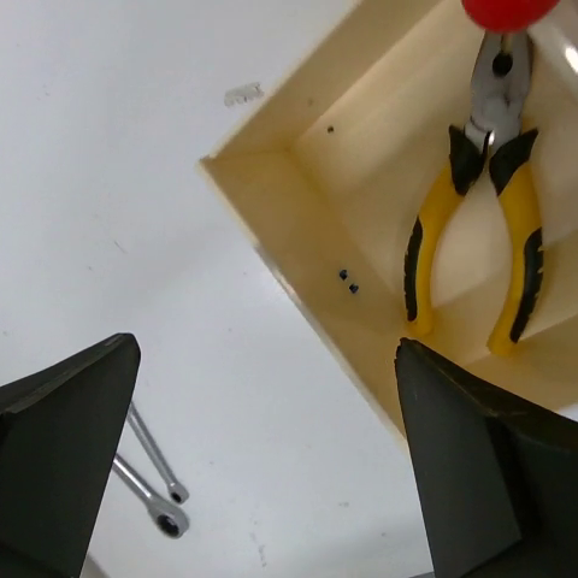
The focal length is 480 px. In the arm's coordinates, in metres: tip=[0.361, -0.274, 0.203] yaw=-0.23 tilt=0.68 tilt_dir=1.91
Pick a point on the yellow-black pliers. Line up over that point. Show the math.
Yellow-black pliers: at (518, 211)
Where the gripper would land: (315, 299)
Offset right in the image ≈ 0.071 m
Offset up in the image ≈ 0.032 m
Image right, in the arm's axes = (cos(yaw), sin(yaw)) = (cos(-0.23), sin(-0.23)) = (0.974, -0.228)
Image up, in the arm's axes = (-sin(yaw), cos(yaw)) = (0.228, 0.974)
Move = offset right * image right + offset up * image up = 0.071 * (0.974, -0.228) + 0.032 * (0.228, 0.974) = (0.076, 0.015) m
Target = tip + move = (0.361, -0.274) + (0.076, 0.015) = (0.437, -0.259) m
Distance to move = sqrt(0.076^2 + 0.015^2) = 0.077 m
Lined up to begin with (within 0.02 m)? 0.077 >= 0.02, so no
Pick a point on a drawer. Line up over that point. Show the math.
Drawer: at (294, 205)
Where the gripper would land: (315, 299)
Offset right in the image ≈ -0.027 m
Offset up in the image ≈ 0.031 m
Image right, in the arm's axes = (cos(yaw), sin(yaw)) = (cos(-0.23), sin(-0.23)) = (0.974, -0.228)
Image up, in the arm's axes = (-sin(yaw), cos(yaw)) = (0.228, 0.974)
Move = offset right * image right + offset up * image up = -0.027 * (0.974, -0.228) + 0.031 * (0.228, 0.974) = (-0.019, 0.036) m
Target = tip + move = (0.361, -0.274) + (-0.019, 0.036) = (0.342, -0.238) m
Distance to move = sqrt((-0.019)^2 + 0.036^2) = 0.041 m
Lined up to begin with (within 0.02 m)? 0.041 >= 0.02, so no
